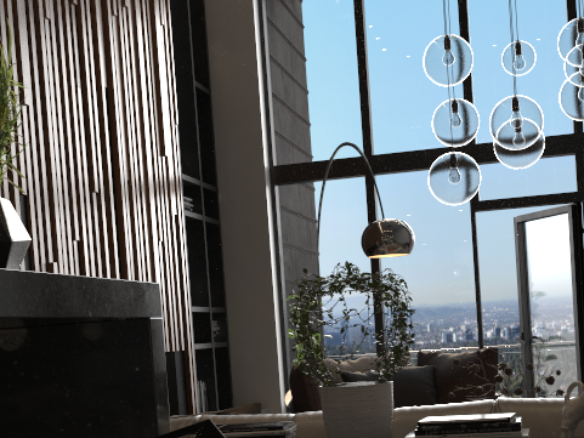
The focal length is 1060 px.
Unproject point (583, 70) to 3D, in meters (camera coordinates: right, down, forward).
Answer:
(1.27, -0.63, 4.79)

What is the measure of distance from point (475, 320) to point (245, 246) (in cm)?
204

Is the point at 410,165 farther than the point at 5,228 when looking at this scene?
Yes

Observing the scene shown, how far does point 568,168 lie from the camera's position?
8.83 m

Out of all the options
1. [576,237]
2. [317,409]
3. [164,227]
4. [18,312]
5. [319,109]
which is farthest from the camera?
[319,109]

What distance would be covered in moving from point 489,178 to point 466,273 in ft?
2.63

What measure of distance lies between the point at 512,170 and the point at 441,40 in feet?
12.8

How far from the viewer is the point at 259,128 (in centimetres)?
918

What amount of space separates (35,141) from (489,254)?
21.4 meters

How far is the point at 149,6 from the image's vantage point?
24.7 ft

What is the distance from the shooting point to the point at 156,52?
7.48 metres

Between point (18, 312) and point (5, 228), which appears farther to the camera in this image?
point (5, 228)

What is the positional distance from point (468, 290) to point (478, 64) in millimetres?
1858

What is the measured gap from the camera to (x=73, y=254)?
19.2ft

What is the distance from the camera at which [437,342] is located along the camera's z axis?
894 centimetres

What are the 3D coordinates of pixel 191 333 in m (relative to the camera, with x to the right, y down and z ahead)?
(-0.72, 0.82, 7.60)

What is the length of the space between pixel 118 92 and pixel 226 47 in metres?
2.70

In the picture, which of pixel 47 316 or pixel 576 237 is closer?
pixel 47 316

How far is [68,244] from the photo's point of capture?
5.77m

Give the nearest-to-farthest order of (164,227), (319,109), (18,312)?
(18,312) < (164,227) < (319,109)

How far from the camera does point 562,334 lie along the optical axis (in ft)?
29.3

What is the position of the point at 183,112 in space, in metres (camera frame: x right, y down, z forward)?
(-0.87, -0.85, 8.83)

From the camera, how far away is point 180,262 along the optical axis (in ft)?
24.8
